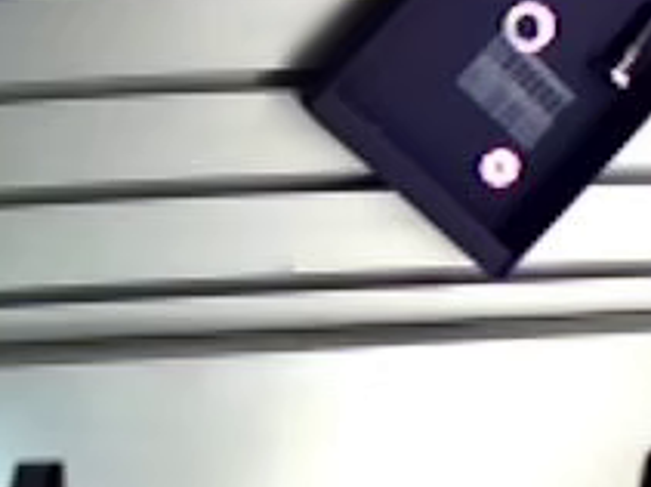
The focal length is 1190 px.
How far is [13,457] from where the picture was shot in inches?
22.37

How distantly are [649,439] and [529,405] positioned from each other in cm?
7.8

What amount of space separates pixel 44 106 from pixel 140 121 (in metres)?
0.045

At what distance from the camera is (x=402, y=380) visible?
23.28 inches

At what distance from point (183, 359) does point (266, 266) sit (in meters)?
0.060

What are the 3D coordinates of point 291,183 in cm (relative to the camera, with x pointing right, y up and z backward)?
(-1.6, 2.9, -56.9)

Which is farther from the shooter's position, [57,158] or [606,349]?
[606,349]

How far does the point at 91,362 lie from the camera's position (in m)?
0.561

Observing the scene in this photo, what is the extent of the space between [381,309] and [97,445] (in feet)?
0.513

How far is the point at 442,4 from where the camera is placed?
0.542 metres

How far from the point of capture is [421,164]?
56.3 centimetres

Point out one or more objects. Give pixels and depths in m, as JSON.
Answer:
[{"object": "table", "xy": [78, 189], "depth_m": 0.552}, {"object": "dark tray", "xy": [405, 69], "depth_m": 0.548}]

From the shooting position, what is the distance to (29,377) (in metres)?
0.557

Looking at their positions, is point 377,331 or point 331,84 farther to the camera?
point 377,331

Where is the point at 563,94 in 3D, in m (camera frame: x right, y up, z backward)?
(0.115, 0.073, -0.563)

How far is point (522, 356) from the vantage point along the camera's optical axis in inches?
23.54

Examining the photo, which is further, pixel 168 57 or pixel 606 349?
pixel 606 349

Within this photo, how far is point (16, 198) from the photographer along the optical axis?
0.548 meters
